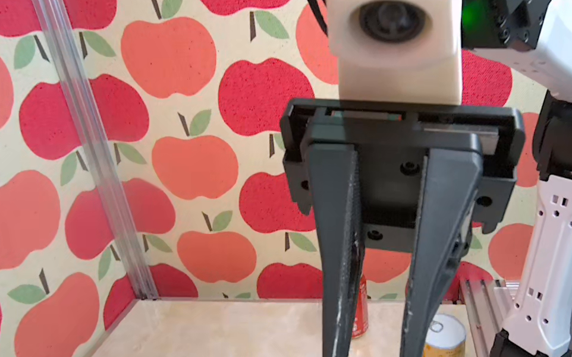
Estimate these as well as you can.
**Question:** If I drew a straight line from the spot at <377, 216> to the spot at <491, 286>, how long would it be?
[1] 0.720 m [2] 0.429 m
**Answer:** 1

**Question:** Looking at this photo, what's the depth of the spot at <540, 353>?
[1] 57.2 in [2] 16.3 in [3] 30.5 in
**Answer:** 2

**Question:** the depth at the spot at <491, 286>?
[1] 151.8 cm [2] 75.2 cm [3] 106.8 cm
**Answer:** 2

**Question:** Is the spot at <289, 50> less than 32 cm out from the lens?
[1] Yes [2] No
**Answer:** 2

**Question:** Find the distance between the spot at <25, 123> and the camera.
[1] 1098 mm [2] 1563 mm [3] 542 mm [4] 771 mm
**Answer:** 4

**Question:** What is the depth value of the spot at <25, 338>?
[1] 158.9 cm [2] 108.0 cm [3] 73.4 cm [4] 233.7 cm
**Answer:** 3

